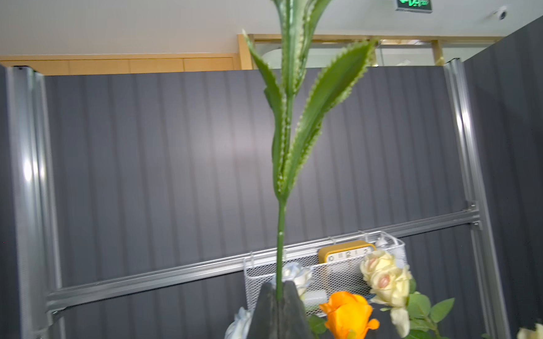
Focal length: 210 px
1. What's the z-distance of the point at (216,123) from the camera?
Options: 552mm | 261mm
552mm
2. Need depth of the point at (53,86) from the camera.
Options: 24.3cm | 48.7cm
48.7cm
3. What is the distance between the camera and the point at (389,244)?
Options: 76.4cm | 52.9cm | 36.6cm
52.9cm
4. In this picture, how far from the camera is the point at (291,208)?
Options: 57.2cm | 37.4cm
57.2cm
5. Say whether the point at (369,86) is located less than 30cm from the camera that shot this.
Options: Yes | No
No
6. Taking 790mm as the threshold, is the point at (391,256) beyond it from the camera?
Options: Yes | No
No
